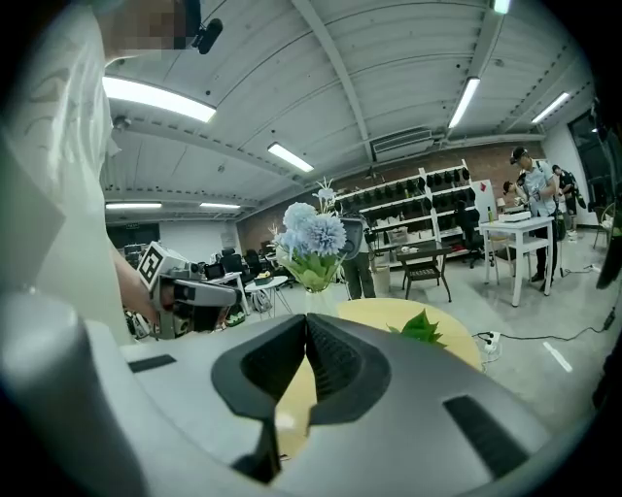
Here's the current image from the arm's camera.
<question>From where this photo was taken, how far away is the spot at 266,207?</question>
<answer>484.9 centimetres.</answer>
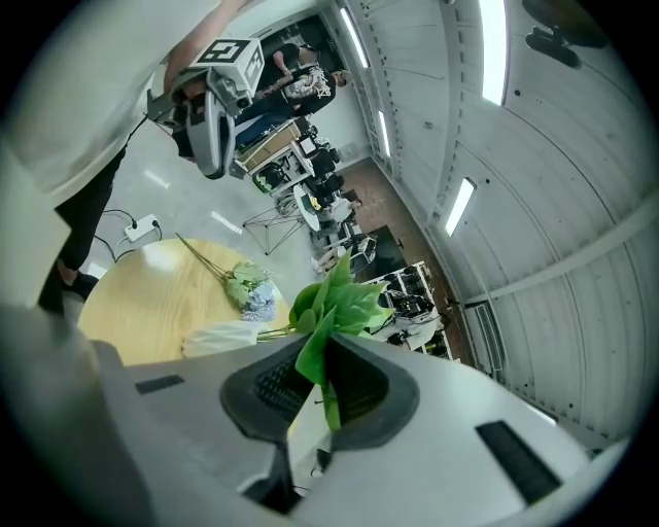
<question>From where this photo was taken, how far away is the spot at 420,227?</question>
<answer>356.4 centimetres.</answer>
